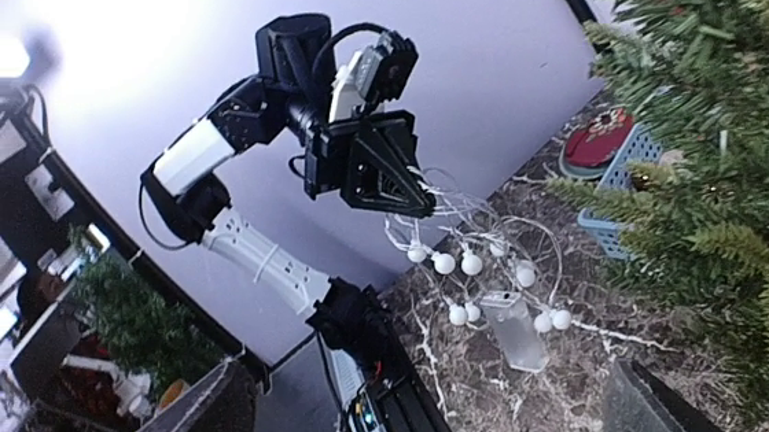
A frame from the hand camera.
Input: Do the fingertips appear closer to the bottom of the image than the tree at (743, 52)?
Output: yes
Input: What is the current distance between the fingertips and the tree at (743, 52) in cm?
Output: roughly 15.6 centimeters
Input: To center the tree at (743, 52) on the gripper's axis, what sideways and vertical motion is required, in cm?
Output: right: 11.6 centimeters, up: 5.9 centimeters
